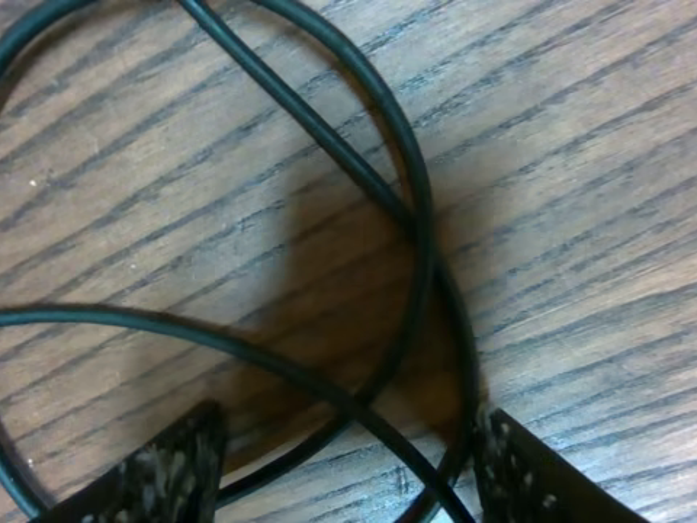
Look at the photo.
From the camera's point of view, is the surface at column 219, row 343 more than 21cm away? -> no
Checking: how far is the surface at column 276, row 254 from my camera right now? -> 9.3cm
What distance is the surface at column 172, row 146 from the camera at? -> 9.1cm
